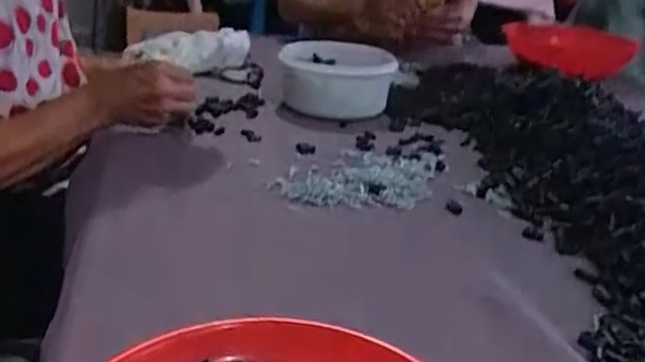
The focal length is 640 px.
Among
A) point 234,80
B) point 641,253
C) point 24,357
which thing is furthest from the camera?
point 234,80

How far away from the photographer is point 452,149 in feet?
2.630

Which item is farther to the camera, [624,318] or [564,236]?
[564,236]

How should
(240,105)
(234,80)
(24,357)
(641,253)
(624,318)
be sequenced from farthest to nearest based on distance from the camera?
(234,80) → (240,105) → (24,357) → (641,253) → (624,318)

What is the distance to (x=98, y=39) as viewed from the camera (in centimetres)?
234.2

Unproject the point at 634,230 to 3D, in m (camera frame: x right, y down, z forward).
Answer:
(0.270, 0.043, 0.550)

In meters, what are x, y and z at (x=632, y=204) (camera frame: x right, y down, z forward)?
(0.283, 0.021, 0.581)

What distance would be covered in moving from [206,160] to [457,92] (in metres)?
0.447

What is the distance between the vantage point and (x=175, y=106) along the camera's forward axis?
0.729 m

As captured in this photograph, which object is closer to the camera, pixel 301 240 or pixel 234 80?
pixel 301 240

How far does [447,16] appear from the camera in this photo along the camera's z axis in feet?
3.872

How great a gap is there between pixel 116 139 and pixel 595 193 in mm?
532

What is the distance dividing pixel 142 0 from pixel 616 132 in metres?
1.888

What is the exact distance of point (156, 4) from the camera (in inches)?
85.33

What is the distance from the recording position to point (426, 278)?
681 mm

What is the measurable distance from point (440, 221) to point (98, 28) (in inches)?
80.34

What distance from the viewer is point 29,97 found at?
0.674 m

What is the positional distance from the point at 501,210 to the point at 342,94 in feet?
0.951

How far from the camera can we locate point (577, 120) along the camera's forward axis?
2.483ft

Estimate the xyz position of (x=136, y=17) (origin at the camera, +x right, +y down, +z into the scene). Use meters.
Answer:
(-0.637, -0.558, 2.183)

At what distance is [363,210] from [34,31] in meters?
0.392

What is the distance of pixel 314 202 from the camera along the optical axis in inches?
23.92

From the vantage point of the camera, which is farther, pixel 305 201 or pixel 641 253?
pixel 305 201
